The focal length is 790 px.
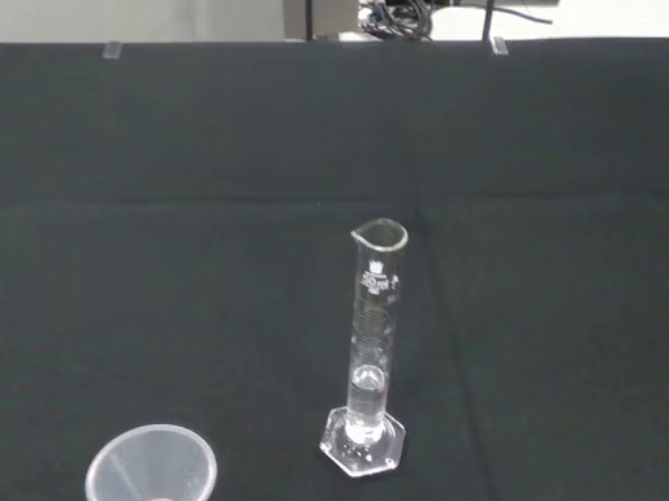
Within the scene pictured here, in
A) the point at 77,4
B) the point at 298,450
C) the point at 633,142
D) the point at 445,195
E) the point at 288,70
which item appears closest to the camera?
the point at 298,450

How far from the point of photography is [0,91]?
3.023 feet

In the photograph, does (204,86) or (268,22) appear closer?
(204,86)

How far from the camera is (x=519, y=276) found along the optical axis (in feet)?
2.357

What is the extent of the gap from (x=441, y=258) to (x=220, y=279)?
0.203 m

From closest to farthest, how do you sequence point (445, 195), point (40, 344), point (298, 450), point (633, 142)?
point (298, 450) → point (40, 344) → point (445, 195) → point (633, 142)

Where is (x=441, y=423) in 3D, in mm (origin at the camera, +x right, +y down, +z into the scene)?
(79, 128, 594)

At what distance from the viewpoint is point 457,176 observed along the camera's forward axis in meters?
0.829

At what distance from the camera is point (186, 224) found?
0.755 m

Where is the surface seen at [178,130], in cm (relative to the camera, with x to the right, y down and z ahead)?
(-17.2, -13.3, 87.5)

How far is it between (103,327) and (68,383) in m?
0.059

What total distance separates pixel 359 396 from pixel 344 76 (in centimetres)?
54.8

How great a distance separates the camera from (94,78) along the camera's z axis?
95.2cm

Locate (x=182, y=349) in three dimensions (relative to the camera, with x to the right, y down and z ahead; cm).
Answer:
(-12.1, 7.9, 63.7)

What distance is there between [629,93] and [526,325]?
0.440m

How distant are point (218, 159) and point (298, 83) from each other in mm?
183

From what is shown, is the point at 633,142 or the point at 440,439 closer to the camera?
the point at 440,439

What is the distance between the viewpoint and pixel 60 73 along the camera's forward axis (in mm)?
957

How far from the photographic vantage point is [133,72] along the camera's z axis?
0.967 metres

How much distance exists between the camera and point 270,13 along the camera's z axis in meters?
1.929

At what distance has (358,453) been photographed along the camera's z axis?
56.3 cm

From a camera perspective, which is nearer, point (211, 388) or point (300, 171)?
point (211, 388)

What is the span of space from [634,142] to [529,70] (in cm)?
17.9
